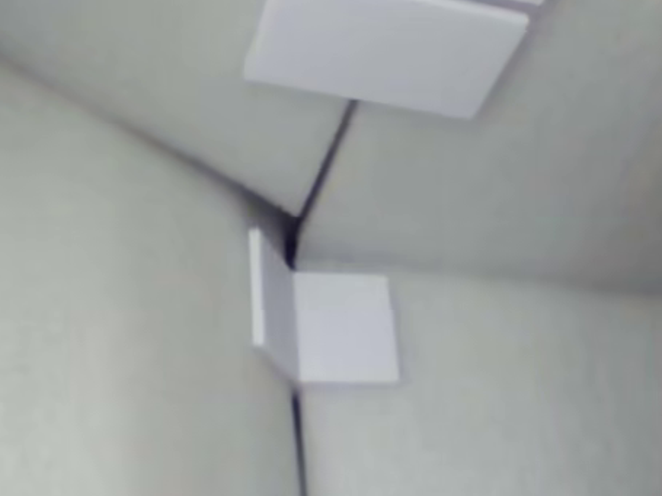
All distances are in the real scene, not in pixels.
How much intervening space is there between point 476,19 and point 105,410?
0.253 m

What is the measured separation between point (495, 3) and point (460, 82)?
52mm

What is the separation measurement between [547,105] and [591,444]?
21.1cm

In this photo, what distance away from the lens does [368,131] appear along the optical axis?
0.589m

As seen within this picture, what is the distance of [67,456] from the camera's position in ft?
1.410

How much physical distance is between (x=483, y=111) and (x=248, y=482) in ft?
0.762

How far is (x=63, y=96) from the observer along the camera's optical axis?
541 millimetres

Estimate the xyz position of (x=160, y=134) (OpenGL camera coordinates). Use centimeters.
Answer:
(-9.0, 6.0, -57.7)

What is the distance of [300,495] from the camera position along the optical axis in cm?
58.1

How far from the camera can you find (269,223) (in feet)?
2.137

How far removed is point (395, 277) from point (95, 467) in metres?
0.285

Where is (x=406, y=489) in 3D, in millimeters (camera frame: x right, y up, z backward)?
(42, -135, -595)

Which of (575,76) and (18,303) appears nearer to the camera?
(18,303)

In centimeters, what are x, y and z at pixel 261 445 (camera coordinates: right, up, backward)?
(-3.6, -10.1, -55.0)

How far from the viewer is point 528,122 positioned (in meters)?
0.588

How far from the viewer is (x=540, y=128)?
0.593 meters

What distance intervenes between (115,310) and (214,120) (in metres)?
0.130

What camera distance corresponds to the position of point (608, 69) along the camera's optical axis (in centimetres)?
55.8

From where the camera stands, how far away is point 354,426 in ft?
2.005

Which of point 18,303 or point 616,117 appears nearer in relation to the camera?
point 18,303
